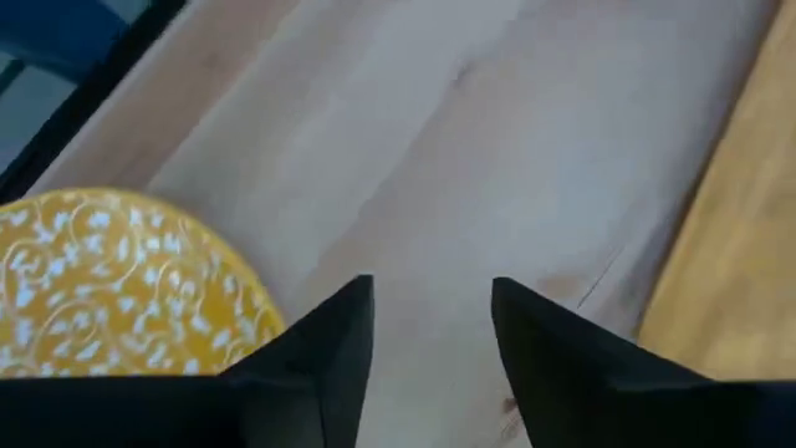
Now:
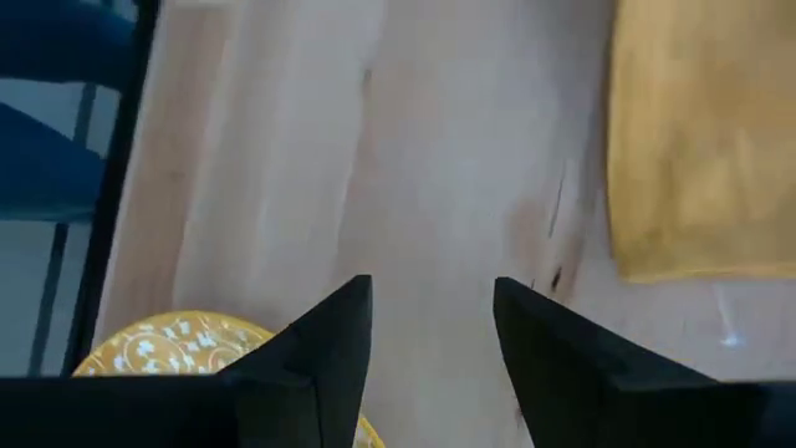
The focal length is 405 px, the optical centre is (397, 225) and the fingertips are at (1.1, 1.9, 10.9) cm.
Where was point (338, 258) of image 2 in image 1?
[339, 243]
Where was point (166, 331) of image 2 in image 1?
[132, 213]
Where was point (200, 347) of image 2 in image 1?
[162, 248]
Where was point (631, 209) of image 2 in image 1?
[666, 330]
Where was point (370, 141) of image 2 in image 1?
[429, 140]
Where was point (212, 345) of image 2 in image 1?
[176, 251]
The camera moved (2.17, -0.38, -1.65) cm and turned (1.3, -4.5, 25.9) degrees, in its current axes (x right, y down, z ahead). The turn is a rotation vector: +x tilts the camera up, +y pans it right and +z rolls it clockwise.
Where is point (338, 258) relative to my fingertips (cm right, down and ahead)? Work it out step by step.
Match in image 1: (339, 243)
Lens distortion: small
Corrected for the turn = (339, 243) rotated by (-1.3, 4.5, -25.9) degrees = (386, 268)
Shift in x = 386 - 338 = 48 px
Pixels from centre = 386 - 397 = -11 px
Depth = (focal length × move right - pixels from centre × move ahead) / shift = (405 × 2.17 - (-11) × (-1.65)) / 48 = (878.85 - 18.15) / 48 = 860.7 / 48 = 17.9 cm
Right of the camera = (x - centre x) × depth / focal length = (338 - 397) × 17.9 / 405 = -2.6 cm
Down from the camera = (y - centre y) × depth / focal length = (258 - 225) × 17.9 / 405 = 1.5 cm
Offset = (right, down, depth) - fingertips = (-2.6, 1.5, 17.9) - (1.1, 1.9, 10.9) = (-3.7, -0.4, 7.0) cm
Is that point where the fingertips would close? no
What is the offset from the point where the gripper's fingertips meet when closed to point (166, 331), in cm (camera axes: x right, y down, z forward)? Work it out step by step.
Match in image 1: (132, 213)
Lens distortion: small
Corrected for the turn = (132, 213) rotated by (-1.3, 4.5, -25.9) degrees = (196, 327)
Shift in x = 196 - 166 = 30 px
Pixels from centre = 196 - 397 = -201 px
Depth = (focal length × move right - pixels from centre × move ahead) / shift = (405 × 2.17 - (-201) × (-1.65)) / 30 = (878.85 - 331.65) / 30 = 547.2 / 30 = 18.2 cm
Right of the camera = (x - centre x) × depth / focal length = (166 - 397) × 18.2 / 405 = -10.4 cm
Down from the camera = (y - centre y) × depth / focal length = (331 - 225) × 18.2 / 405 = 4.8 cm
Offset = (right, down, depth) - fingertips = (-10.4, 4.8, 18.2) - (1.1, 1.9, 10.9) = (-11.5, 2.9, 7.3) cm
Is that point where the fingertips would close? no
